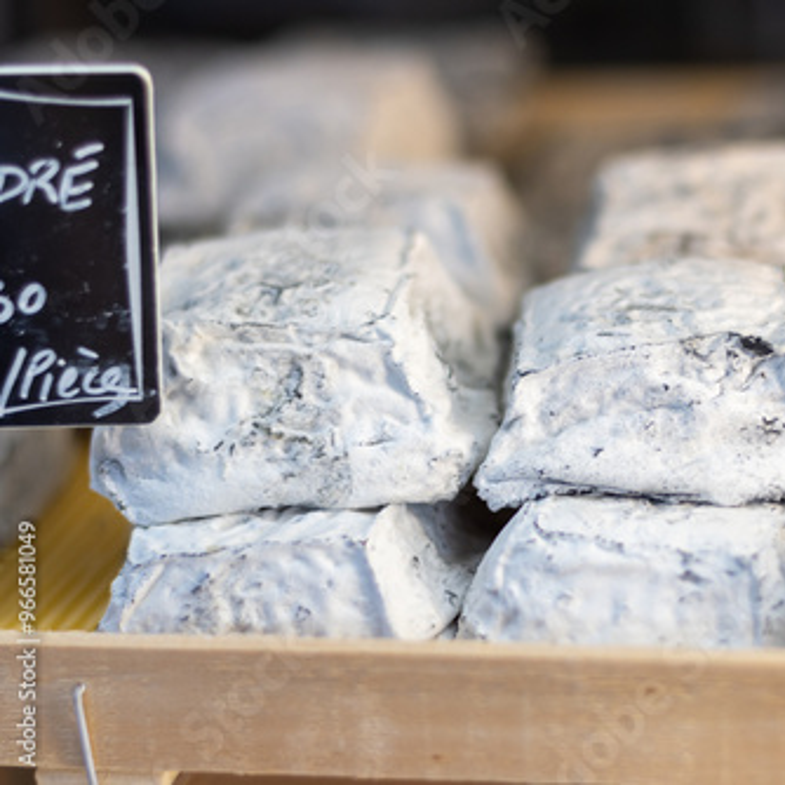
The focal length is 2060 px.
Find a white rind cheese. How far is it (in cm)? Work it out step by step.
Location: (309, 379)
Edge pixels: (92, 445), (492, 332)
Span in the image = sqrt((492 - 92)^2 + (445 - 332)^2) = 416 px
True span ≈ 9.7 cm
Depth = focal length * true span / span in the image = 2060 * 9.7 / 416 = 48.0 cm
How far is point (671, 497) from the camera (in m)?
0.47
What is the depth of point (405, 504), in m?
0.48
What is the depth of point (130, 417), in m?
0.47
